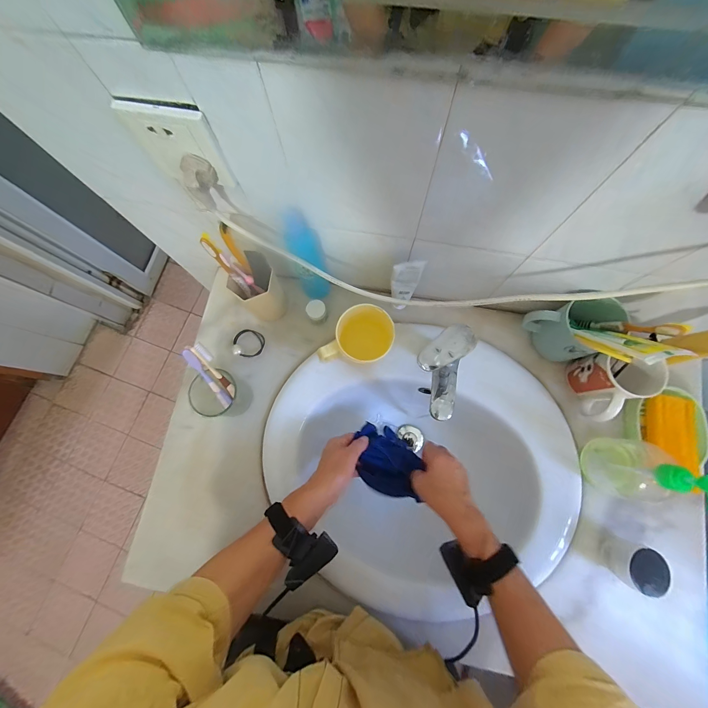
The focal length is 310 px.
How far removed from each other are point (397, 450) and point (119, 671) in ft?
1.19

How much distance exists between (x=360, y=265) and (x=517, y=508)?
0.47 metres

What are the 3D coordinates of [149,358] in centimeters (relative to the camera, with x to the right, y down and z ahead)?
(-92.2, 1.8, 138.0)

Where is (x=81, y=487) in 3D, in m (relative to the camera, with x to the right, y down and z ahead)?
(-1.135, 0.555, 1.275)

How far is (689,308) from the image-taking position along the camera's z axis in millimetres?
465

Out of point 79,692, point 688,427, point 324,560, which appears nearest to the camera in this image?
point 79,692

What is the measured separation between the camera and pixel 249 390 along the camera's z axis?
1.793 feet

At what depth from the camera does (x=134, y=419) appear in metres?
1.32

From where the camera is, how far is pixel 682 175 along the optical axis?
0.846 feet

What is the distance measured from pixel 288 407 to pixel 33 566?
1.51 meters

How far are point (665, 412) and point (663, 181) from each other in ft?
1.26

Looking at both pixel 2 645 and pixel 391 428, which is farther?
pixel 2 645

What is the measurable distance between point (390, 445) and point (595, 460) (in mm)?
330

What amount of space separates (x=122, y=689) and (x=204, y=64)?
0.48 m

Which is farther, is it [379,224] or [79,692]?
[379,224]

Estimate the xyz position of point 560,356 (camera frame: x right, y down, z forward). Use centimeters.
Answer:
(36.2, 0.4, 53.6)

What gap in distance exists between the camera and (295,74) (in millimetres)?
240

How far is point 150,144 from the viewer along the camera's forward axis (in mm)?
318

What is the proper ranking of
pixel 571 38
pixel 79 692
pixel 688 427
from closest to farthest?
pixel 571 38 < pixel 79 692 < pixel 688 427

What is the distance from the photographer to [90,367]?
1.38 meters

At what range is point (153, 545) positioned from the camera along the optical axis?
1.606 feet

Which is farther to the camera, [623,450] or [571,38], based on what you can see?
[623,450]

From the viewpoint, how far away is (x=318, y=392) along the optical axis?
534mm
